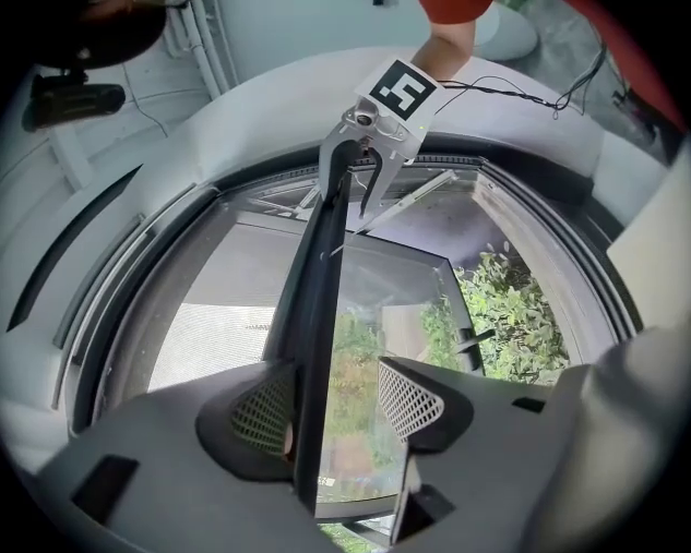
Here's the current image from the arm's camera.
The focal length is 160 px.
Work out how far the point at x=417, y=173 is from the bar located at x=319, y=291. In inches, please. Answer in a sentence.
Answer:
The point at x=417, y=173 and the bar located at x=319, y=291 sit about 15.8 in from each other.
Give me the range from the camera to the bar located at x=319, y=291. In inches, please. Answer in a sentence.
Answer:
The bar located at x=319, y=291 is at a depth of 4.7 in.
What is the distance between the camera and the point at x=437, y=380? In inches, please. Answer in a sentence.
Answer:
The point at x=437, y=380 is at a depth of 2.4 in.
